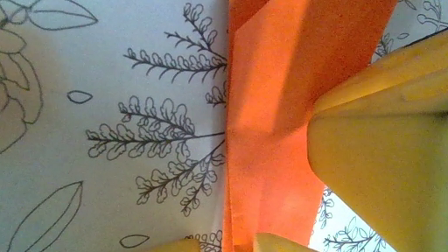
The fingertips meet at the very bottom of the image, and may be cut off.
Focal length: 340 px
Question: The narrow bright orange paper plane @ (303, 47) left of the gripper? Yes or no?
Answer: no

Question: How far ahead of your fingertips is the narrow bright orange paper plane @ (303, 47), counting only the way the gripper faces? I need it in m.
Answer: 0.023

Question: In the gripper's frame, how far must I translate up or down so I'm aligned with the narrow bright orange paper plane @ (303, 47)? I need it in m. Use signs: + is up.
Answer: 0.051

